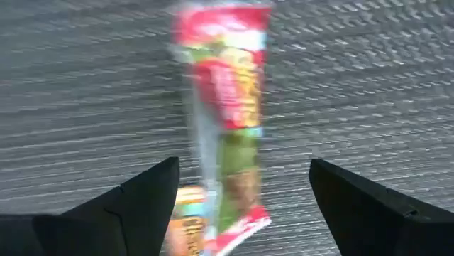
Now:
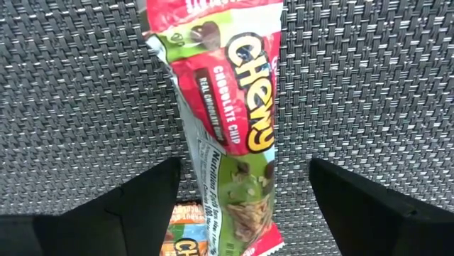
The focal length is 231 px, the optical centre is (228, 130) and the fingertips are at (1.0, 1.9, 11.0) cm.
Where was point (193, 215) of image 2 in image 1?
[199, 195]
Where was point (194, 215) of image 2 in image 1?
[200, 195]
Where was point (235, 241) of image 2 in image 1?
[232, 210]
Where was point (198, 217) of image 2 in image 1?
[203, 198]
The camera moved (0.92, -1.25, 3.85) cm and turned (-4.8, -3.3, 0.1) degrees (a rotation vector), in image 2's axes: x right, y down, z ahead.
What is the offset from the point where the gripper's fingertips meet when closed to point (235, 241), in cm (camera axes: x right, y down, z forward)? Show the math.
In image 1: (232, 210)
Lens distortion: small
With the camera's turn undone = (232, 210) rotated by (4.8, 3.3, -0.1) degrees = (245, 189)
Disparity in y = 189 - 241 = -52 px
Pixels from centre = 189 - 130 = 59 px
Depth = (focal length * move down - pixels from centre * move ahead) / disparity = (231 * (-1.25) - 59 * 3.85) / (-52) = (-288.75 - 227.15) / (-52) = -515.9 / (-52) = 9.9 cm
Right of the camera = (x - centre x) * depth / focal length = (235 - 228) * 9.9 / 231 = 0.3 cm
Down from the camera = (y - centre y) * depth / focal length = (241 - 130) * 9.9 / 231 = 4.8 cm
From the fingertips = (right, down, depth) - fingertips = (0.3, 4.8, 9.9) - (1.0, 1.9, 11.0) = (-0.7, 2.9, -1.1) cm
Between the fingers? no
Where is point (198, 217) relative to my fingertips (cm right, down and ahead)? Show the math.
In image 1: (203, 198)
Lens distortion: small
With the camera's turn undone = (203, 198) rotated by (4.8, 3.3, -0.1) degrees = (217, 177)
Disparity in y = 177 - 217 = -40 px
Pixels from centre = 177 - 130 = 47 px
Depth = (focal length * move down - pixels from centre * move ahead) / disparity = (231 * (-1.25) - 47 * 3.85) / (-40) = (-288.75 - 180.95) / (-40) = -469.7 / (-40) = 11.7 cm
Right of the camera = (x - centre x) * depth / focal length = (198 - 228) * 11.7 / 231 = -1.5 cm
Down from the camera = (y - centre y) * depth / focal length = (217 - 130) * 11.7 / 231 = 4.4 cm
From the fingertips = (right, down, depth) - fingertips = (-1.5, 4.4, 11.7) - (1.0, 1.9, 11.0) = (-2.5, 2.5, 0.7) cm
Between the fingers? no
